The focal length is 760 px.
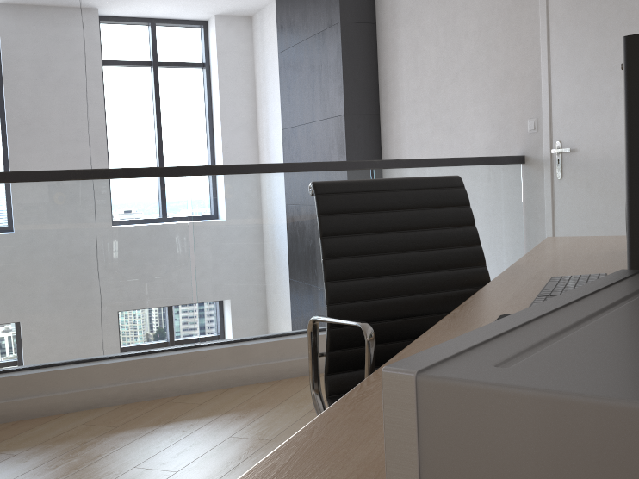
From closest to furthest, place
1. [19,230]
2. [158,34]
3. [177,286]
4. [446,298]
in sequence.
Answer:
[446,298] → [19,230] → [177,286] → [158,34]

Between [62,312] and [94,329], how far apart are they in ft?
0.54

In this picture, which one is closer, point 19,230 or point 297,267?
point 19,230

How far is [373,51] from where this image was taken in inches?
243

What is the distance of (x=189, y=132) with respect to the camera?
9.37 m

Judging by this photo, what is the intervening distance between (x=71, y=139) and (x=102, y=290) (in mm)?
5225

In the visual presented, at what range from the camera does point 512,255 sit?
454 cm

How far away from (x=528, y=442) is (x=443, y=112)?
17.2 ft

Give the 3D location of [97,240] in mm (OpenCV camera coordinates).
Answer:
(-1038, 6, 3632)

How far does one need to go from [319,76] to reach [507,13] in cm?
227

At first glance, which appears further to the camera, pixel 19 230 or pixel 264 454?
pixel 19 230

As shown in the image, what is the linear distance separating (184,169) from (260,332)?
92 centimetres

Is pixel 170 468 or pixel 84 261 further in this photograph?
pixel 84 261

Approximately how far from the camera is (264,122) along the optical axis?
29.3ft

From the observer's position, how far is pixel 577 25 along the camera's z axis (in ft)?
13.2

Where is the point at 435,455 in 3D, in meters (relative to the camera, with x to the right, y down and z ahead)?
(0.04, 0.07, 0.25)

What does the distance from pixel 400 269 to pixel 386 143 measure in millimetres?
4261

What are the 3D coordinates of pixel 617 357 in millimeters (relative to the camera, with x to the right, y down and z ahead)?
(103, 41, 260)

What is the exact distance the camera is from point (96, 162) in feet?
28.0

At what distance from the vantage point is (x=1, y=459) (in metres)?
2.95

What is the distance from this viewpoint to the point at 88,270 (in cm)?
362

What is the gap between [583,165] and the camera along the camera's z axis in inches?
159

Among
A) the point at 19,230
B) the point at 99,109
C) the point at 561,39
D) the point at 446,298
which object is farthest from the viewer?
the point at 99,109
